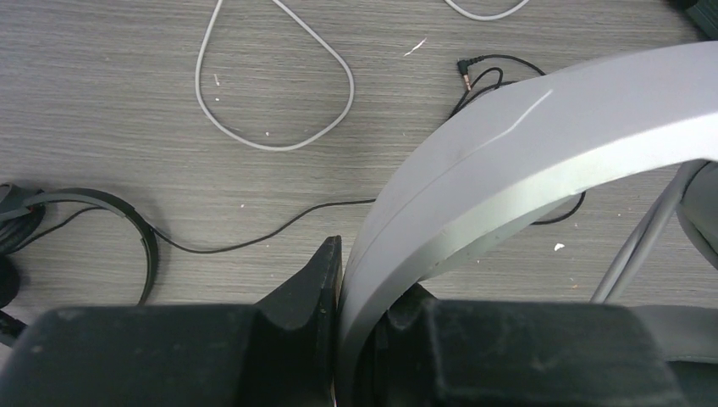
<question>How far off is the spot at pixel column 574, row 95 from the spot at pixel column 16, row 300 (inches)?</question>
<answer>19.4 in.</answer>
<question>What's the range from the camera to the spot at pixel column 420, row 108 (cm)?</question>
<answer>34.6 cm.</answer>
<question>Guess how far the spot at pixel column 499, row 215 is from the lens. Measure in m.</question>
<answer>0.063 m.</answer>
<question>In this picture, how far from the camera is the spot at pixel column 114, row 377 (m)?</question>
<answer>0.030 m.</answer>
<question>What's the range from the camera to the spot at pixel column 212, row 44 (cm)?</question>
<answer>33.4 cm.</answer>
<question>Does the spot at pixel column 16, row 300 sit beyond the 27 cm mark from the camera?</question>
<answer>Yes.</answer>
